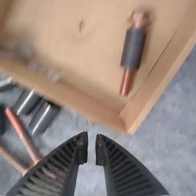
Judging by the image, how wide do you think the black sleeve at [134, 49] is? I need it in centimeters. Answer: 1.8 centimeters.
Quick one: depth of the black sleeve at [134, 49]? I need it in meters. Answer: 0.186 meters.
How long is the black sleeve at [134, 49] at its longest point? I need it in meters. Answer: 0.037 meters.
